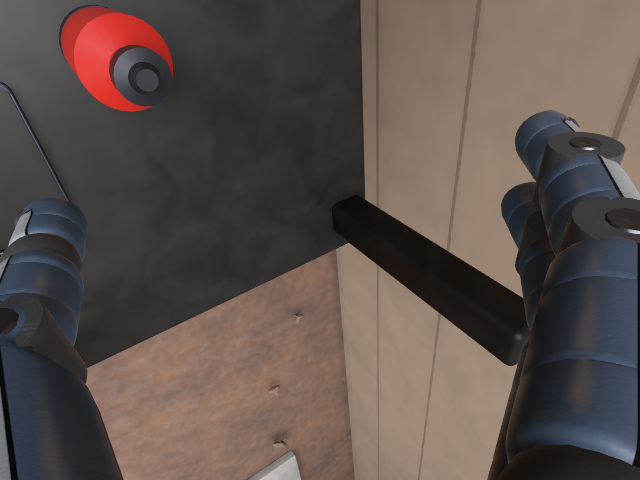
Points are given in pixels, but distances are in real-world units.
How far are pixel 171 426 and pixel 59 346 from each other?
199.0cm

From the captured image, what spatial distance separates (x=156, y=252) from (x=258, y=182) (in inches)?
5.60

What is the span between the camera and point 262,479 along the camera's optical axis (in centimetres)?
233.4

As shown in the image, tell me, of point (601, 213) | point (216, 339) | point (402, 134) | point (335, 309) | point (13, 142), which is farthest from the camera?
point (335, 309)

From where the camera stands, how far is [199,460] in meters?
2.017

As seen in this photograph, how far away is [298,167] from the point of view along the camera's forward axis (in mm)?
510

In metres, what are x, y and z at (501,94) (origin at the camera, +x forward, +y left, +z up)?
(0.850, -0.382, 0.307)

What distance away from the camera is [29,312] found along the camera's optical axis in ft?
0.257

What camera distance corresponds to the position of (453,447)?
1626mm

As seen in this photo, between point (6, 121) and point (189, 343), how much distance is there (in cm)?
142.4

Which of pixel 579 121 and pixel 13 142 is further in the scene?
pixel 579 121

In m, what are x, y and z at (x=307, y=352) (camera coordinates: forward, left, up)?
(2.096, 0.065, -0.585)

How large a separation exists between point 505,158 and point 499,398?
2.538ft

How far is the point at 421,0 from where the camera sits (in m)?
0.928

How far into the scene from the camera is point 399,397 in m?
1.880

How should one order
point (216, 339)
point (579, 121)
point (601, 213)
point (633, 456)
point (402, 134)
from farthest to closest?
1. point (216, 339)
2. point (402, 134)
3. point (579, 121)
4. point (601, 213)
5. point (633, 456)

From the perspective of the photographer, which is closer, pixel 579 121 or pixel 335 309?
pixel 579 121

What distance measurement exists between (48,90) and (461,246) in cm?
102.2

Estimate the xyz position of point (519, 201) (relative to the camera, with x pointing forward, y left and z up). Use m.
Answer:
(0.123, -0.061, 0.012)

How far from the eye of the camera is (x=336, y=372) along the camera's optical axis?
92.14 inches

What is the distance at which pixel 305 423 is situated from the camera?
2.414 meters

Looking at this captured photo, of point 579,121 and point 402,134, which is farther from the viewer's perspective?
point 402,134

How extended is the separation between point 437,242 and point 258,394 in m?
1.306
